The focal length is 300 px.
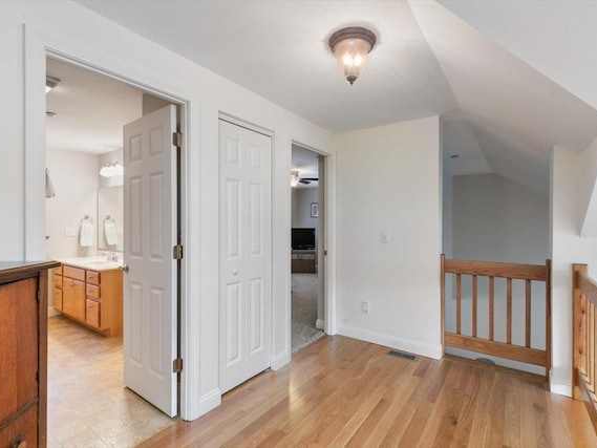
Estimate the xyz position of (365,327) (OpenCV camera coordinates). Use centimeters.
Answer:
(73, 113, 328)

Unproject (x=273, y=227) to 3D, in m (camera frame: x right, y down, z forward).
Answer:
(-0.22, 0.03, 2.68)

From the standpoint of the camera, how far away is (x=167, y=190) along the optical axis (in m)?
2.03

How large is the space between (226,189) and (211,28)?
3.29 ft

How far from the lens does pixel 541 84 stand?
142 centimetres

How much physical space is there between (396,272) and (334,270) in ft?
2.38

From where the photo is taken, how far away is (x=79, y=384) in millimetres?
2467

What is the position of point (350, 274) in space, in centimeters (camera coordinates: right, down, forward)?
(59, 57, 340)

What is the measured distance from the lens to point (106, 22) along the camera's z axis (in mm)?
1600

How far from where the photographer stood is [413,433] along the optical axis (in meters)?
1.81

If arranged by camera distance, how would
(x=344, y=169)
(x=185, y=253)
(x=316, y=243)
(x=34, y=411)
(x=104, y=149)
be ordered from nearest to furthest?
(x=34, y=411), (x=185, y=253), (x=344, y=169), (x=104, y=149), (x=316, y=243)

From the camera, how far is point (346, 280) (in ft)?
11.3

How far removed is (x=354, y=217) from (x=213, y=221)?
174 centimetres

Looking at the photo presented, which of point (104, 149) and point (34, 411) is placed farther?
point (104, 149)

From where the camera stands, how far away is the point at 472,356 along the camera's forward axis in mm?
3903

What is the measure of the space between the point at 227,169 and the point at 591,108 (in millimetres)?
2123

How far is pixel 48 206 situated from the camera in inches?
163

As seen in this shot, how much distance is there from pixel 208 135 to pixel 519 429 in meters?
2.72

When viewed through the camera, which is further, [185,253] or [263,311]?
[263,311]

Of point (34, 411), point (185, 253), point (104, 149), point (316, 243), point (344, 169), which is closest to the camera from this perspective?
point (34, 411)

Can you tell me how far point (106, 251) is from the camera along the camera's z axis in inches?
171

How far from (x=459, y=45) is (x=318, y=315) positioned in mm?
3138

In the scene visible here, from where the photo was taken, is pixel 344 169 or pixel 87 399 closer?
pixel 87 399
